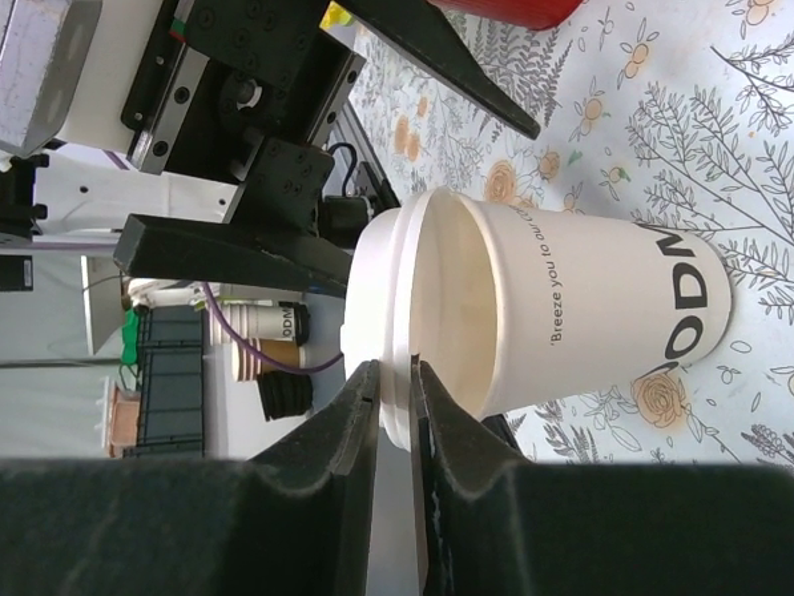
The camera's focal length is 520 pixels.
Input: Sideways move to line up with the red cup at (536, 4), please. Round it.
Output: right by 8 cm
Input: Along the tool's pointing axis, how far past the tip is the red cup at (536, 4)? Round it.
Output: 24 cm
